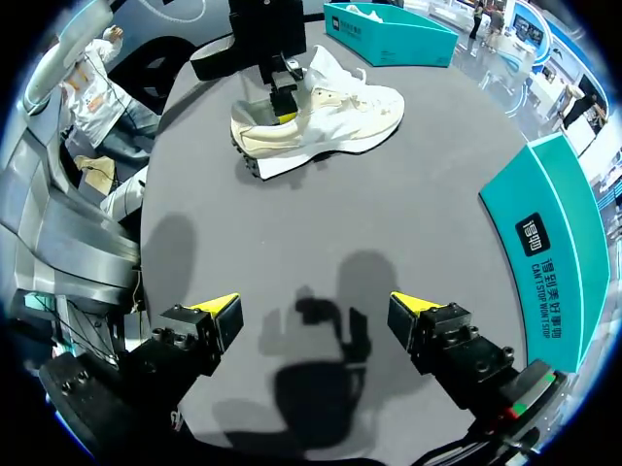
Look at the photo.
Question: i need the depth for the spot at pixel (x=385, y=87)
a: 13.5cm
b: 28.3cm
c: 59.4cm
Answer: b

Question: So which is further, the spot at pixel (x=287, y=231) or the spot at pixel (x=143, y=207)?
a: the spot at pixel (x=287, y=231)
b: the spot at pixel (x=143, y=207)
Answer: b

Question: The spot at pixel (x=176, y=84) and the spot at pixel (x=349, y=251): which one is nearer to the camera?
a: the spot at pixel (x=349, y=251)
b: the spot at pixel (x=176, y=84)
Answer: a

